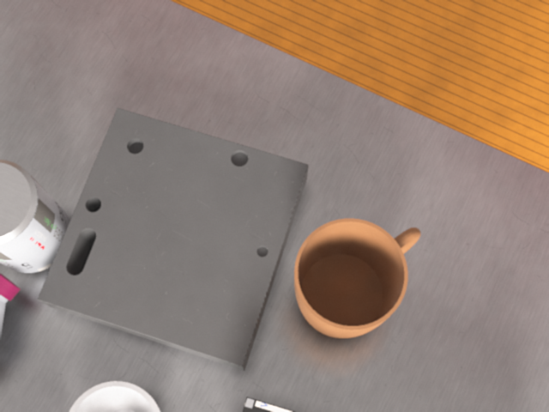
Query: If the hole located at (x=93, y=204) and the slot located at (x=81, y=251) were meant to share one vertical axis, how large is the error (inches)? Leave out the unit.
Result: 1.7
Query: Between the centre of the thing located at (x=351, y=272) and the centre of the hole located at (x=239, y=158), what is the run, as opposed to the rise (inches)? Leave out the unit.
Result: 6.0
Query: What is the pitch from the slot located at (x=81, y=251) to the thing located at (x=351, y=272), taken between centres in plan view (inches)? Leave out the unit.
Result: 9.2
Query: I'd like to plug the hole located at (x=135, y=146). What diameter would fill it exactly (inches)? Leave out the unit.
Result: 0.6
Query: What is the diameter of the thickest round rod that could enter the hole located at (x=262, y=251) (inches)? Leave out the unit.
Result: 0.4
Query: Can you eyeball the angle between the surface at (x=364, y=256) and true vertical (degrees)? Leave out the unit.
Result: 7
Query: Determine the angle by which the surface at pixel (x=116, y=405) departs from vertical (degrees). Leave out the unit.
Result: 40
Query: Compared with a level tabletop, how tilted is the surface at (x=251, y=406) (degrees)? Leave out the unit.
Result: 0
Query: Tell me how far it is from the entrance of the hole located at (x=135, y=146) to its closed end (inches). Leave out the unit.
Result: 0.3
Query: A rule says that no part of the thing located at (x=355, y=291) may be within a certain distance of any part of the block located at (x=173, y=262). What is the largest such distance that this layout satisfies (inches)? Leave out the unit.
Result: 0.8
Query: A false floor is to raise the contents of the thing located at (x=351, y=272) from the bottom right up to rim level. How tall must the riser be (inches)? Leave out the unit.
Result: 3.6
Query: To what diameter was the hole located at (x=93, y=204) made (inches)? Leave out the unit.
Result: 0.6
